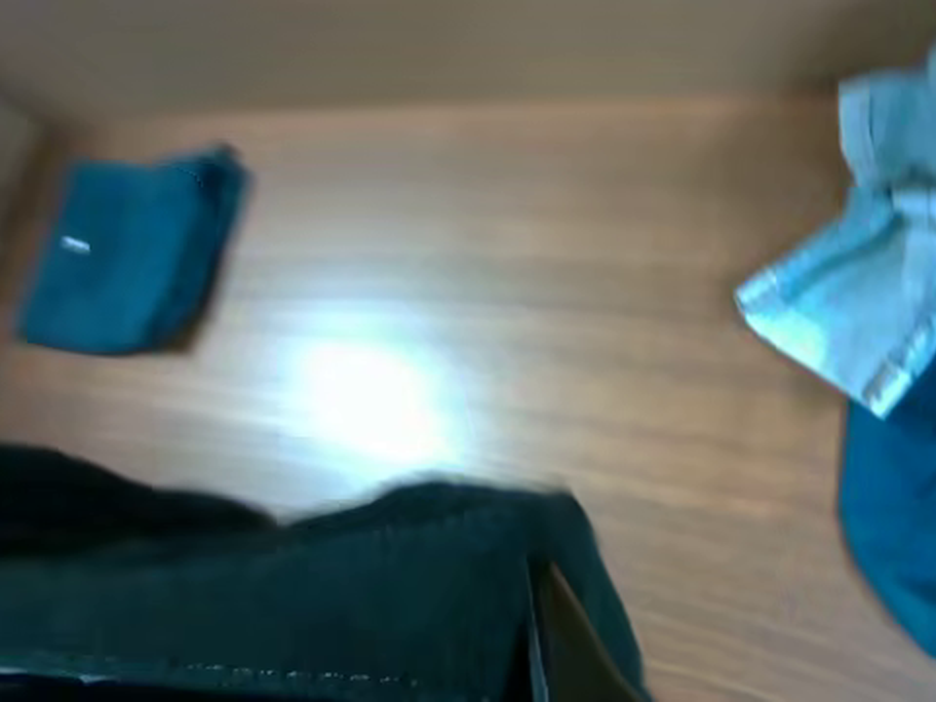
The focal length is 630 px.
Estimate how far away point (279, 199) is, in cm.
73.3
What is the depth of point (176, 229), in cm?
70.5
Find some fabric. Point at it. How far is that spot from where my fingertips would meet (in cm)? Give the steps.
Where the fingertips would meet: at (519, 581), depth ≈ 9.5 cm
Fabric: at (147, 215), depth ≈ 73.5 cm
Forward = object depth - fingertip depth = 73.5 - 9.5 = 64.0 cm
Right of the fingertips ≈ -43.6 cm
Down from the fingertips ≈ -19.1 cm
Straight-line distance = √(forward² + right² + down²) = √(64.0² + (-43.6)² + (-19.1)²) = 79.8 cm
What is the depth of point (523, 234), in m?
0.62
